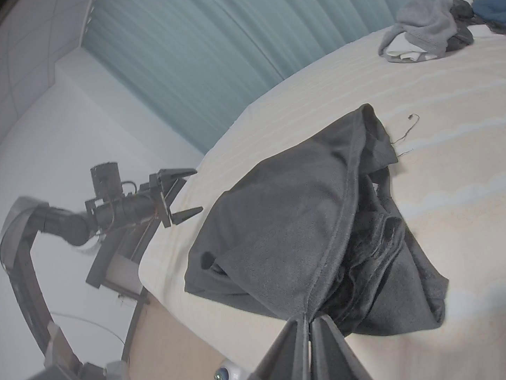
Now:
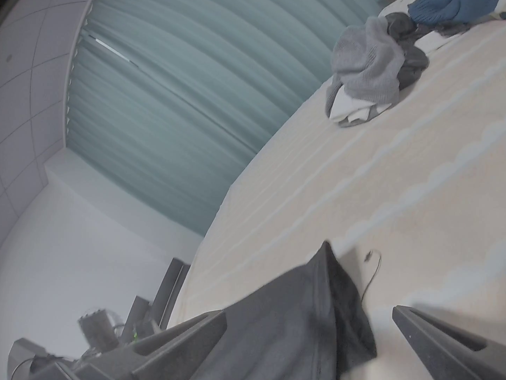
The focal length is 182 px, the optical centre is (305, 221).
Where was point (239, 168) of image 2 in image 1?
[261, 92]
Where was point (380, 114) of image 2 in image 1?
[427, 60]
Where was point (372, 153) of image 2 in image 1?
[417, 77]
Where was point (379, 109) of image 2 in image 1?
[427, 57]
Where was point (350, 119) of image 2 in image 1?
[402, 57]
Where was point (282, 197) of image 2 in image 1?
[328, 98]
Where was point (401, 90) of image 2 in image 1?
[447, 51]
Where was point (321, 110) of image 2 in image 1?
[373, 48]
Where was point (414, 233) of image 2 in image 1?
[441, 108]
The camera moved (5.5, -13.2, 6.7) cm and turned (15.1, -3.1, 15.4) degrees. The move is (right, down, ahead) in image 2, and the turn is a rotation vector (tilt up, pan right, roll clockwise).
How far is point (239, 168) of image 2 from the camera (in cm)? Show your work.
In image 1: (261, 92)
Lens distortion: too large to triangulate
Estimated depth ≈ 165.0 cm
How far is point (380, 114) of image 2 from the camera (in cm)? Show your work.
In image 1: (427, 60)
Lens distortion: too large to triangulate
Estimated depth ≈ 23.2 cm
